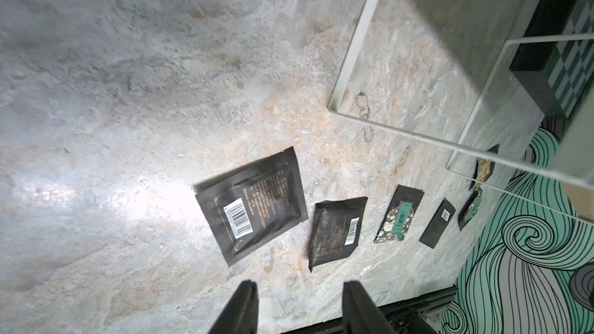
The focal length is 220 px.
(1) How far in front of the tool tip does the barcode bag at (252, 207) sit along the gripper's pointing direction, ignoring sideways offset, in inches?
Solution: 3.9 in
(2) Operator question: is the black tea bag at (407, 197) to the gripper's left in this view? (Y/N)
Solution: N
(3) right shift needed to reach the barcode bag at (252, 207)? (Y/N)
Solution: N
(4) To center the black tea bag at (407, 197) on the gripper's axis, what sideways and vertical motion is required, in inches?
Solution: right: 6.4 in; down: 4.1 in
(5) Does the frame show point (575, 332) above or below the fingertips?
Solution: below
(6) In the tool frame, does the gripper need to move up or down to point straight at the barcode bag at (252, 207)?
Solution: down
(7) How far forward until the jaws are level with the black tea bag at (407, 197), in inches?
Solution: 8.6 in
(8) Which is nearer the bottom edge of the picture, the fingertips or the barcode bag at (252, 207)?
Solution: the fingertips
